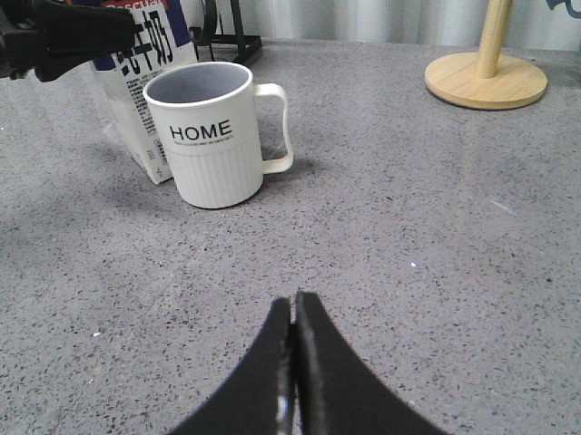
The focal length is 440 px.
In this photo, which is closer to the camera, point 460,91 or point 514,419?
point 514,419

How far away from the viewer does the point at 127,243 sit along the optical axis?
1.118ft

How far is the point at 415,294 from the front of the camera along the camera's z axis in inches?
10.88

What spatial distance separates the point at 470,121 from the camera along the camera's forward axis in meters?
0.436

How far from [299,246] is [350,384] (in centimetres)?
24.6

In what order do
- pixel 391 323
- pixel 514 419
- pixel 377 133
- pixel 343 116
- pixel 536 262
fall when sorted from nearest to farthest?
pixel 514 419 → pixel 391 323 → pixel 536 262 → pixel 377 133 → pixel 343 116

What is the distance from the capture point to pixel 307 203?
359 mm

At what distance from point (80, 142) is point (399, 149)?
1.107ft

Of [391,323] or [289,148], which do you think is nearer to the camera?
[391,323]

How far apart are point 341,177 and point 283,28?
1.307 feet

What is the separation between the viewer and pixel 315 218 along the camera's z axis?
1.124 feet

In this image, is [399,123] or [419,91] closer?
[399,123]

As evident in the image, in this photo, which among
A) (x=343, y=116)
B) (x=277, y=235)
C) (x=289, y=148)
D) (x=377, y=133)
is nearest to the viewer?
(x=277, y=235)

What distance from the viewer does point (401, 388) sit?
0.752 feet

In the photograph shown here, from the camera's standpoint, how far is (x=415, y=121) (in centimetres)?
44.8

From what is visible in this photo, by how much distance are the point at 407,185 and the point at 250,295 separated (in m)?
0.163

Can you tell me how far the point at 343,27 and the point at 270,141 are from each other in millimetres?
320

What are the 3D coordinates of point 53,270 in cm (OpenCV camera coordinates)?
(-17.4, 4.5, 32.4)

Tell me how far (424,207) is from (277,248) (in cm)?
11.8

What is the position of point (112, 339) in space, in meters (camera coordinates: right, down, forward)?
(-0.110, 0.079, 0.270)

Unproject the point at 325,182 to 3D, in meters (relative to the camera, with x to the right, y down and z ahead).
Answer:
(0.027, -0.022, 0.380)

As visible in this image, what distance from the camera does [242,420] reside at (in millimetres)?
65

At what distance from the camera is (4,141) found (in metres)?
0.505
